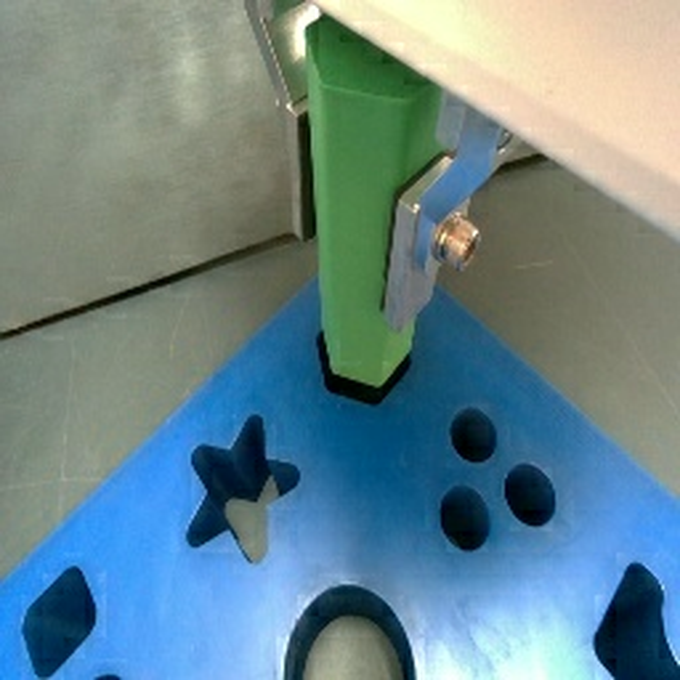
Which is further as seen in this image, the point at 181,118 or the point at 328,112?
the point at 181,118

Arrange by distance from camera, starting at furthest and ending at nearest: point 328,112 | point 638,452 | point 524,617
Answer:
point 638,452
point 524,617
point 328,112

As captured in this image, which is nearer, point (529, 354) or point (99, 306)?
point (529, 354)

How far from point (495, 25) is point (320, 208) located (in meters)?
0.068

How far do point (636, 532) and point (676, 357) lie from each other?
12.9 centimetres

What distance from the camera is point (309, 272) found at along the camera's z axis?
0.911ft

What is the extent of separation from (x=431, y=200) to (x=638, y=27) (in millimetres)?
51

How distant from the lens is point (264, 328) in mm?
199

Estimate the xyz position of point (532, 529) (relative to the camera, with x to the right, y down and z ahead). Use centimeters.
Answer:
(7.3, 5.1, 15.0)

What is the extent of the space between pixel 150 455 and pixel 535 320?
0.218 metres

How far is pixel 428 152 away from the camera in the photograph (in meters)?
0.111

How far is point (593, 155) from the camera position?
61 mm

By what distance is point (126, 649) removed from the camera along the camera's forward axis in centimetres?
14.2

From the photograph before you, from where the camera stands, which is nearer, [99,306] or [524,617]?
[524,617]

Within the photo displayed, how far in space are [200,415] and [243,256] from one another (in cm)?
12.7

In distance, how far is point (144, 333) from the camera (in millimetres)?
265

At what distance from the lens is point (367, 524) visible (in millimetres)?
155

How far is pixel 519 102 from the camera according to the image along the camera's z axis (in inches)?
2.56

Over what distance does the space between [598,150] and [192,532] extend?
0.520 ft

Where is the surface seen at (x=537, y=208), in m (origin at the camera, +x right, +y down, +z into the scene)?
(0.145, -0.071, 0.291)

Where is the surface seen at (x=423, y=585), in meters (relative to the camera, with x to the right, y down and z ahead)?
(0.032, 0.064, 0.145)

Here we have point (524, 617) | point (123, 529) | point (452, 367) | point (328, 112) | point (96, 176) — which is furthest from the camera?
point (96, 176)

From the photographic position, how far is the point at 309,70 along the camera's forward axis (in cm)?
10.8
